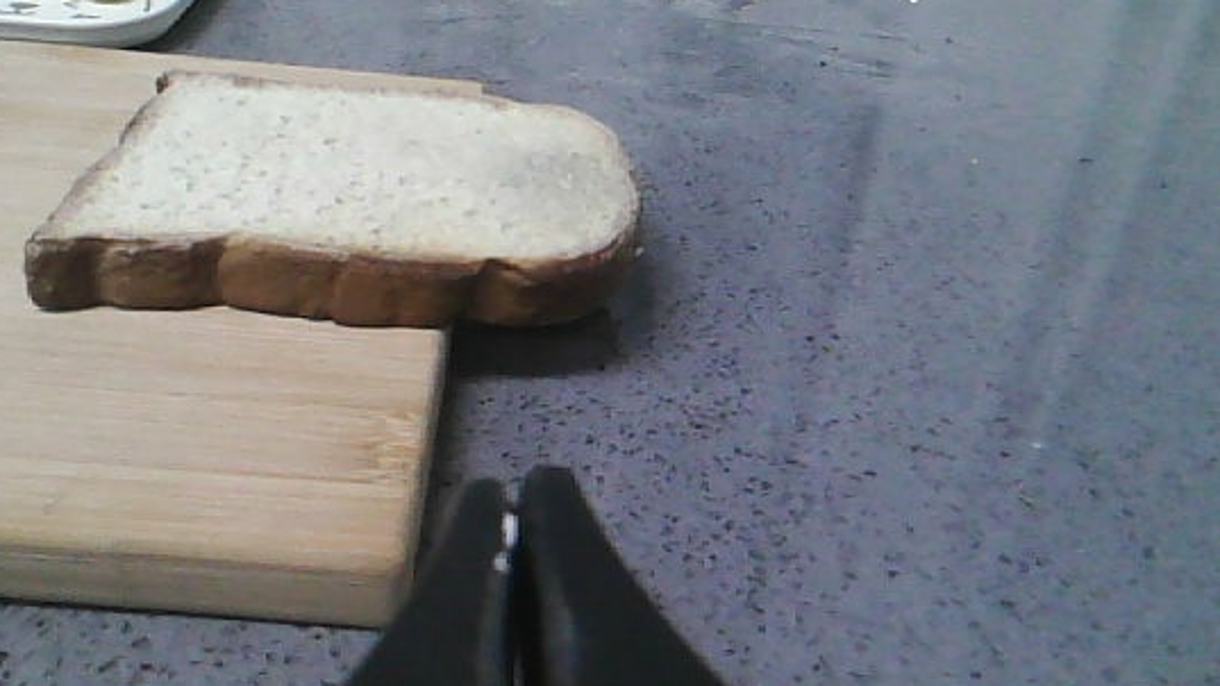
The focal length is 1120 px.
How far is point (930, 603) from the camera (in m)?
0.212
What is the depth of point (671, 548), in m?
0.219
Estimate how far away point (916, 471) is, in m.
0.247
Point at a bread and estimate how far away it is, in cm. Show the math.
Position in the image: (357, 201)
Edges: (74, 188), (639, 217)
Span in the image = sqrt((639 - 74)^2 + (217 - 188)^2) = 566 px
Physical span: about 13.6 cm
Depth = focal length * physical span / span in the image = 1120 * 13.6 / 566 = 26.9 cm
